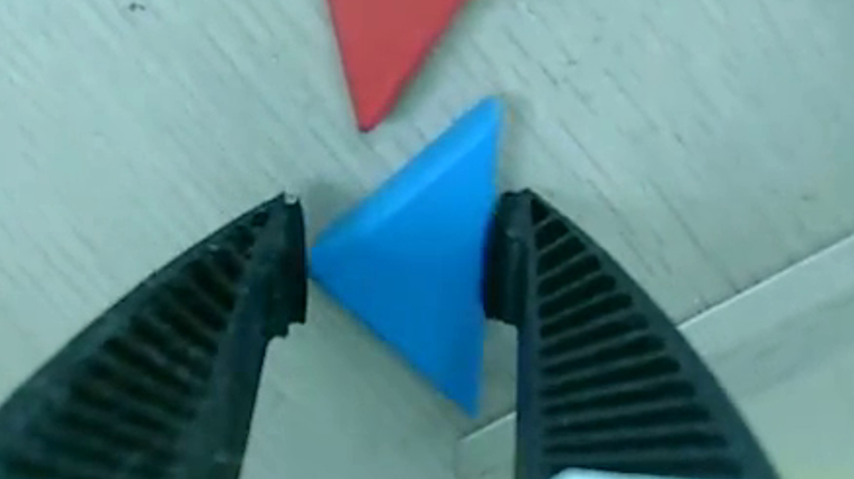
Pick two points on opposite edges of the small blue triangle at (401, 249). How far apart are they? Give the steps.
Actual span ≈ 2.3 cm
Endpoints: (314, 242), (485, 257)
Span in pixels = sqrt((485 - 314)^2 + (257 - 242)^2) = 172 px
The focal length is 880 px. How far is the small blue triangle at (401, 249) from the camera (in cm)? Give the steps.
Depth = focal length * actual span / span in pixels = 880 * 2.3 / 172 = 11.8 cm
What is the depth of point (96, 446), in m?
0.086
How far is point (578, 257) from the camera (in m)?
0.108
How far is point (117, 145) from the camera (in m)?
0.121
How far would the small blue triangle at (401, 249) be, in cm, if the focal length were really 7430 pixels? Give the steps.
Depth = focal length * actual span / span in pixels = 7430 * 2.3 / 172 = 99.4 cm
